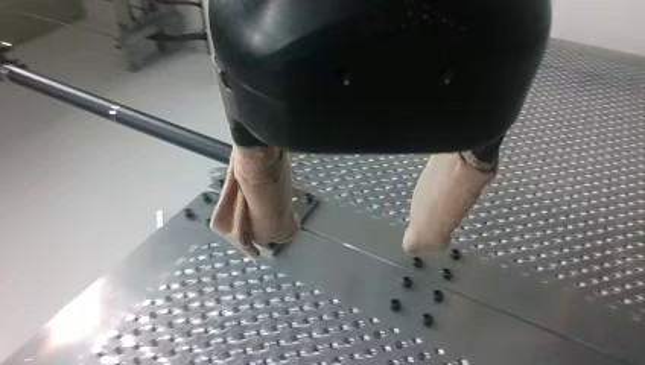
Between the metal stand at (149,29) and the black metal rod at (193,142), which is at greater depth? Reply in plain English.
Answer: Given the metal stand at (149,29) and the black metal rod at (193,142), the farther one from the lens is the metal stand.
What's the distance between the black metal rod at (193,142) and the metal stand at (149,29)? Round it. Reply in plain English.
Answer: The real-world distance between the black metal rod at (193,142) and the metal stand at (149,29) is approximately 181 cm.
